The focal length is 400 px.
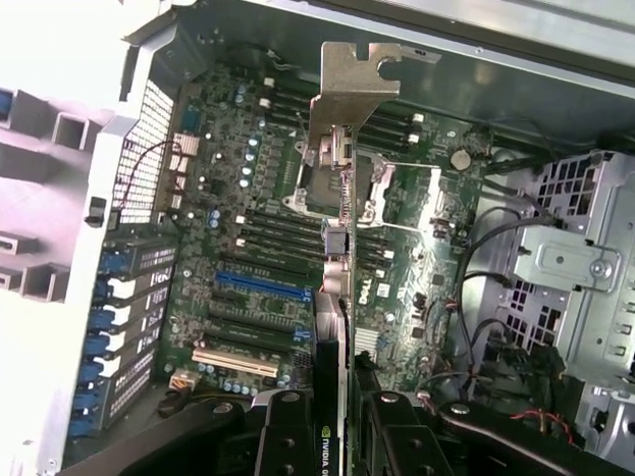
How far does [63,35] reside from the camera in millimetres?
410

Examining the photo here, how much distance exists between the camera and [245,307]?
0.406 meters

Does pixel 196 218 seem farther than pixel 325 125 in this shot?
Yes

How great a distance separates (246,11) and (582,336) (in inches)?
14.40

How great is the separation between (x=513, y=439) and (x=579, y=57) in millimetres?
266

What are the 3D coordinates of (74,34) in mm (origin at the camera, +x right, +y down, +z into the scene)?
(-250, -210, 410)

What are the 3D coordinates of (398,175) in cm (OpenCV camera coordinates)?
(8.1, -6.2, 40.4)

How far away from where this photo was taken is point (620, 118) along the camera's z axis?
1.010 feet

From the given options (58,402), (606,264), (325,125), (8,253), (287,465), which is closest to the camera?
(287,465)

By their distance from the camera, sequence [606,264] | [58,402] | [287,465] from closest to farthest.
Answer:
[287,465] → [58,402] → [606,264]

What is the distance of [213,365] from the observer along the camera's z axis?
40.1cm

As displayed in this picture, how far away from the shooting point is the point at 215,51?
351 millimetres

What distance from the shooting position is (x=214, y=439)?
92 mm

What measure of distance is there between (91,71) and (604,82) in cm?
45.3

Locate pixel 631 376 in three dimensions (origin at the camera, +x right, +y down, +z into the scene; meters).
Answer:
(0.267, 0.118, 0.338)

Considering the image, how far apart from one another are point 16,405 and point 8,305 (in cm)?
10.7

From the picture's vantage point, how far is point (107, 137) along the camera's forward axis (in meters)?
0.248

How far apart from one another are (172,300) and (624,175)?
1.394 ft

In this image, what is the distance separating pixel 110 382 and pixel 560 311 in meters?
0.372

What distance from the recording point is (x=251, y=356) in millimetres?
406

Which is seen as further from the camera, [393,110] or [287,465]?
[393,110]

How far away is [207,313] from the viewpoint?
1.332 ft
